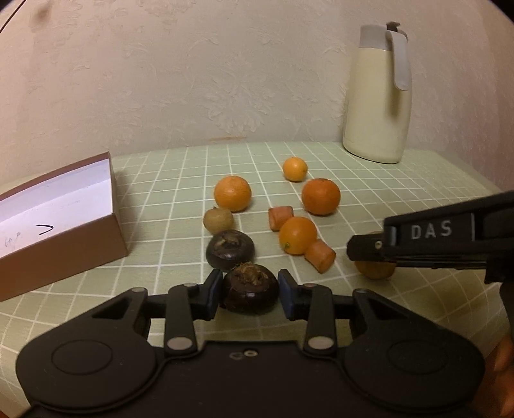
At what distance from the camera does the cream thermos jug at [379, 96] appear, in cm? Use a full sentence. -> The cream thermos jug at [379, 96] appears at a camera distance of 32.9 centimeters.
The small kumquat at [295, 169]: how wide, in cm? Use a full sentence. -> A gripper closing on the small kumquat at [295, 169] needs an opening of about 3.5 centimeters.
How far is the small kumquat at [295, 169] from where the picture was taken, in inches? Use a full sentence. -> The camera sees the small kumquat at [295, 169] at a depth of 12.0 inches.
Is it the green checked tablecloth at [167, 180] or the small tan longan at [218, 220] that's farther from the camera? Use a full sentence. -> Of the green checked tablecloth at [167, 180] and the small tan longan at [218, 220], the one farther from the camera is the green checked tablecloth.
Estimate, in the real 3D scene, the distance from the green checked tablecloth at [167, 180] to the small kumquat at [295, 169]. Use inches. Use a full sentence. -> The actual distance between the green checked tablecloth at [167, 180] and the small kumquat at [295, 169] is close to 7.0 inches.
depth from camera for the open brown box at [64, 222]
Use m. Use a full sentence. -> The camera sees the open brown box at [64, 222] at a depth of 0.237 meters.
